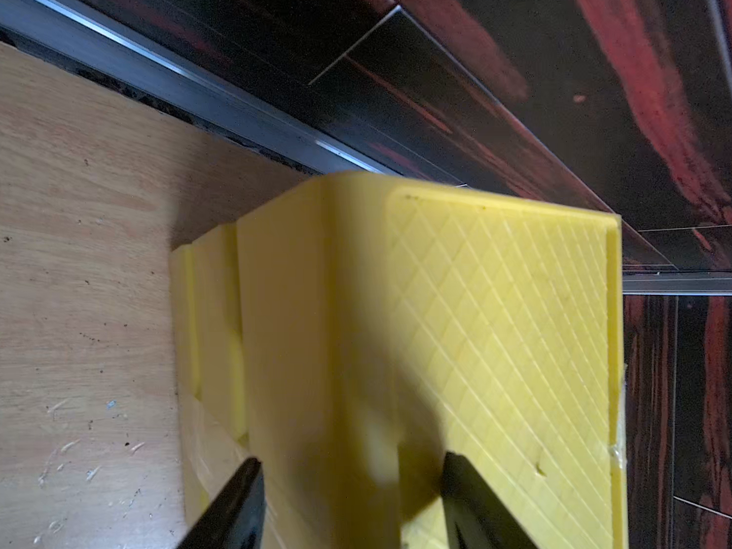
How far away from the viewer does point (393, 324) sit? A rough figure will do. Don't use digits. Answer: Eight centimetres
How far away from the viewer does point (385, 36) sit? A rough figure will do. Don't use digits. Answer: Twenty-two centimetres
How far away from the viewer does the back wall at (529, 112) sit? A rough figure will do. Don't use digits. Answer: Twenty-seven centimetres
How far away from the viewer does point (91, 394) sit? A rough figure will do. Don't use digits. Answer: Twenty-one centimetres
